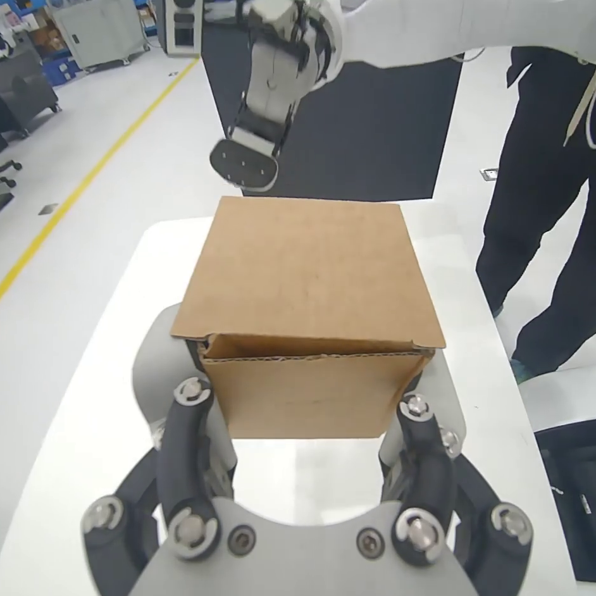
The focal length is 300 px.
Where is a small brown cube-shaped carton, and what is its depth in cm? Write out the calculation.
Location: (307, 311)
Endpoints: (176, 317), (436, 317)
Apparent span = 436 - 176 = 260 px
True span ~ 8.1 cm
Depth = focal length * true span / apparent span = 300 * 8.1 / 260 = 9.3 cm
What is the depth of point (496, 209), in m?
0.743
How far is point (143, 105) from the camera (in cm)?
294.1
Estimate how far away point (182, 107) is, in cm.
277.1
